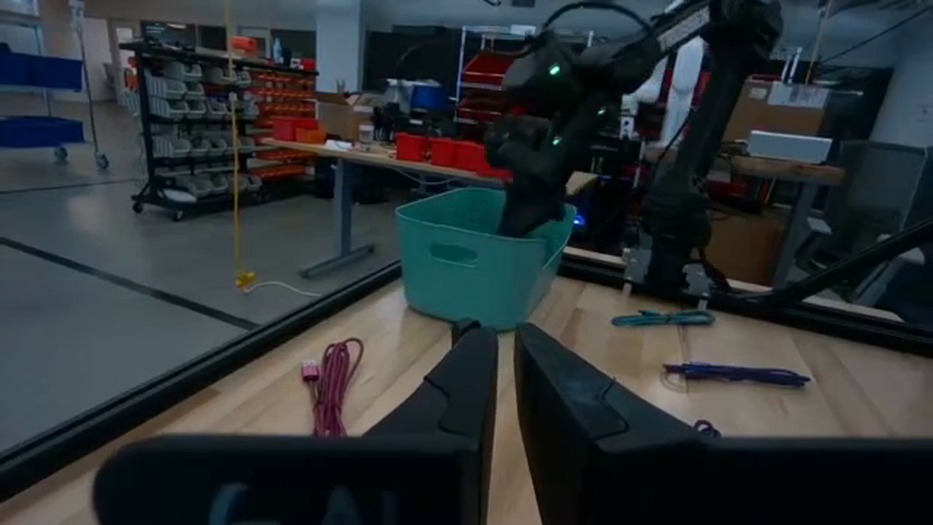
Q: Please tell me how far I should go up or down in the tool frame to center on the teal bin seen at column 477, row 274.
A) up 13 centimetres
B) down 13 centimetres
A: B
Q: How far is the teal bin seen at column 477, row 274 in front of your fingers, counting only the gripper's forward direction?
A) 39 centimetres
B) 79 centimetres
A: A
